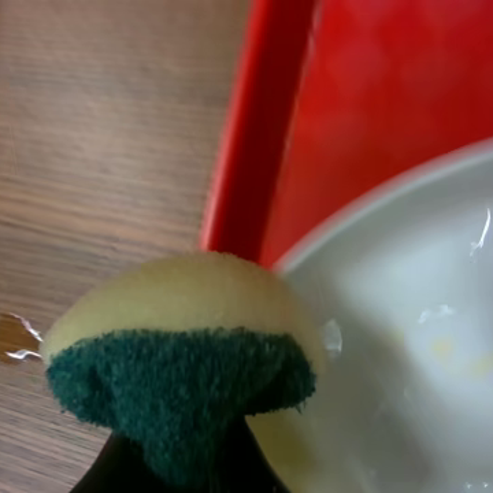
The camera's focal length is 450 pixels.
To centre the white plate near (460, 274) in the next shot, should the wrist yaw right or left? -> Right.
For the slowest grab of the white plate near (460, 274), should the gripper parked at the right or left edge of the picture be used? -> Left.
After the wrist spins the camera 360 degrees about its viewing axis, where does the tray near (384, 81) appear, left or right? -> Right.
